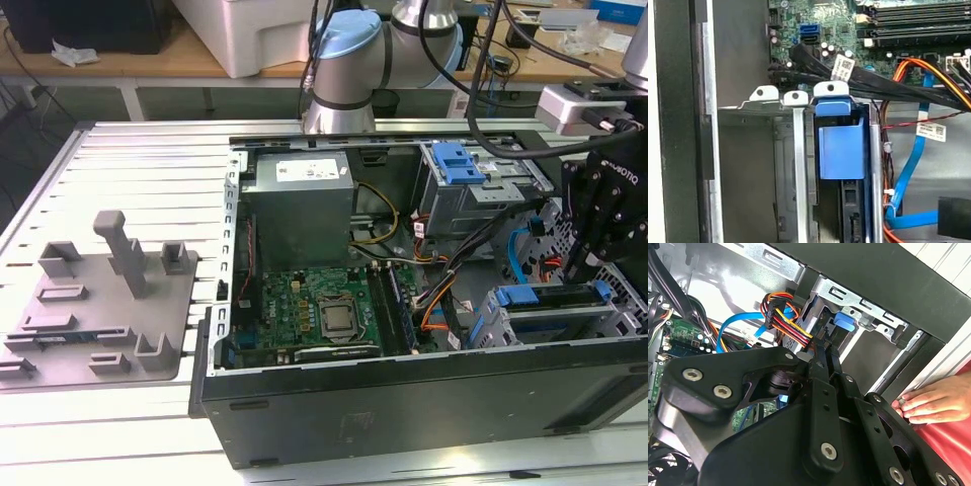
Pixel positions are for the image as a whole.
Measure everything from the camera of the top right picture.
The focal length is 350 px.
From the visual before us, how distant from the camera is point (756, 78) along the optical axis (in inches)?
11.29

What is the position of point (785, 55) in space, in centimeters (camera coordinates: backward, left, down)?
(-32.7, 2.1, -6.0)

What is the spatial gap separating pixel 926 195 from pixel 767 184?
0.147 meters

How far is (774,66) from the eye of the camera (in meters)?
0.308

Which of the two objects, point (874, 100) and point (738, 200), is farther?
point (874, 100)

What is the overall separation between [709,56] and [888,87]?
0.124 meters

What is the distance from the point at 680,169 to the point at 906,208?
0.728 ft

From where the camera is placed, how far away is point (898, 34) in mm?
294

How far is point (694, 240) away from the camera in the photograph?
0.173m

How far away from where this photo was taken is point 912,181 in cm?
32.2

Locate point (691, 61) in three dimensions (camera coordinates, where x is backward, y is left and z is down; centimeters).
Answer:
(-17.3, 5.6, -2.8)

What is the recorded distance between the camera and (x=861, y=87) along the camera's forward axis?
0.823 ft

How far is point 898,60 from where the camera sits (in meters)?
0.284

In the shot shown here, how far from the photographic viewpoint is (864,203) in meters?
0.182

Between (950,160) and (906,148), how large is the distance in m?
0.042

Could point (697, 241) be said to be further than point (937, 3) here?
No

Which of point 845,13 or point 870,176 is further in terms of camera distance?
point 845,13
